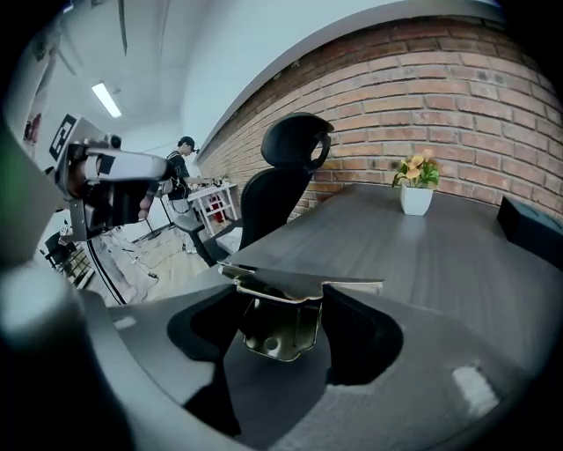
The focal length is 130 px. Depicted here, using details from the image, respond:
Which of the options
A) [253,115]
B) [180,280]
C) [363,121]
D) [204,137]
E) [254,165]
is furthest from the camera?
[204,137]

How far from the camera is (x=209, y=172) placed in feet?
7.76

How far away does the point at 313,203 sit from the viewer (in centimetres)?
81.1

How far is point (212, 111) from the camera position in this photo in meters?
1.04

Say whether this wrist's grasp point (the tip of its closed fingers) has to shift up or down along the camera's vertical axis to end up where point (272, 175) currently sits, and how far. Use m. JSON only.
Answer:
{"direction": "up", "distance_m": 0.169}

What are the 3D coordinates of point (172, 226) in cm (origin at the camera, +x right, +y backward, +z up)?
(-300.0, -308.0, -14.2)

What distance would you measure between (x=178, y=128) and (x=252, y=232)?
4244mm

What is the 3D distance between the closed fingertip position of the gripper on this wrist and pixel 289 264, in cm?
10.3

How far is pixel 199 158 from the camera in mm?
2605

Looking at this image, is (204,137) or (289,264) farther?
(204,137)

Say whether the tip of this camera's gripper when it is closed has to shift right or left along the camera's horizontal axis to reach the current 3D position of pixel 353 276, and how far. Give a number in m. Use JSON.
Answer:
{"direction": "right", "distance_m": 0.104}

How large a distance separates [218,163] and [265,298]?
217.9 cm

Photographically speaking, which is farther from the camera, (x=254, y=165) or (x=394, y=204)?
(x=254, y=165)

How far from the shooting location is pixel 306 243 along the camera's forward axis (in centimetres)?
24.7

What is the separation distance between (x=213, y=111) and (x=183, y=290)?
5.189 ft

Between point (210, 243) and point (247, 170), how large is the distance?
2.551 feet

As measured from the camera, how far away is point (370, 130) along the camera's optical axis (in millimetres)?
410

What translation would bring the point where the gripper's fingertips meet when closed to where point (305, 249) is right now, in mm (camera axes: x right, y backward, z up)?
(51, -125, 3)

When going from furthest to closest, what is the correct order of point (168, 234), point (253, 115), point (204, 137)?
point (168, 234) → point (204, 137) → point (253, 115)

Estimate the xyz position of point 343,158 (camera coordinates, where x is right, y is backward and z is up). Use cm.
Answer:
(29.2, -55.6, 29.4)

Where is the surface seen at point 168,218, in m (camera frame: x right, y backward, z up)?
(-3.102, -3.010, 0.077)

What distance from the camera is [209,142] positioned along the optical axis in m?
1.71

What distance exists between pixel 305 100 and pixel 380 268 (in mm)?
786

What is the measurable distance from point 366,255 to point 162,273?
2.24 metres

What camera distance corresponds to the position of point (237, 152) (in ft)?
4.15

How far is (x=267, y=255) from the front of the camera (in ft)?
0.78

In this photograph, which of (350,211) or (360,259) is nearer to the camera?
(360,259)
